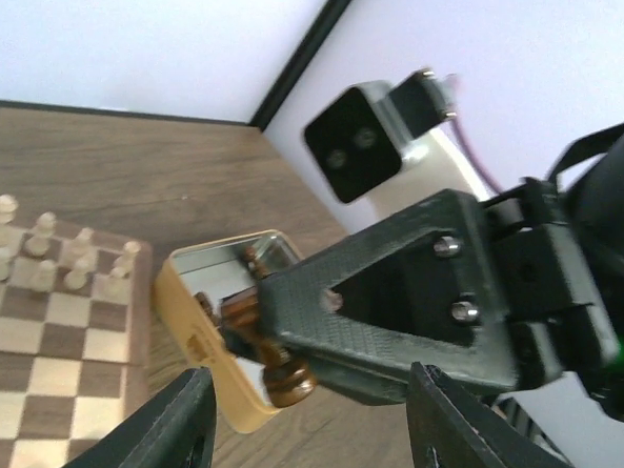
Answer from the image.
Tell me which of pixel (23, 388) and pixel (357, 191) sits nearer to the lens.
Pixel (357, 191)
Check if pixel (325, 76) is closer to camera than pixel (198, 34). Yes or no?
No
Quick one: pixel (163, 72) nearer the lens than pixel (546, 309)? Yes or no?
No
